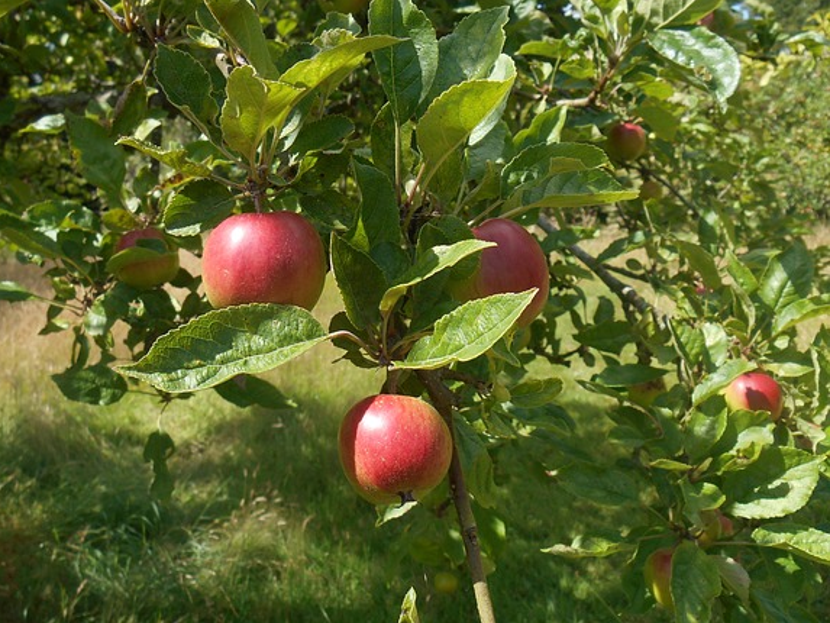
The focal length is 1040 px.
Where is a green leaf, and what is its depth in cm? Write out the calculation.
Location: (226, 346)
Edge pixels: (122, 373), (317, 322)
Apparent size = sqrt((317 - 122)**2 + (373 - 322)**2) = 202 px
Actual size ~ 10.3 cm
Depth = focal length * actual size / apparent size = 1040 * 10.3 / 202 = 53.0 cm
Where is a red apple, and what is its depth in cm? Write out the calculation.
Location: (264, 261)
Edge pixels: (203, 262), (325, 260)
Apparent size = sqrt((325 - 203)**2 + (262 - 260)**2) = 122 px
Actual size ~ 6.8 cm
Depth = focal length * actual size / apparent size = 1040 * 6.8 / 122 = 58.0 cm
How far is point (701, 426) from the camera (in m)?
0.75
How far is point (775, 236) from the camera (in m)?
1.22
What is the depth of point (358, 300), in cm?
57.7
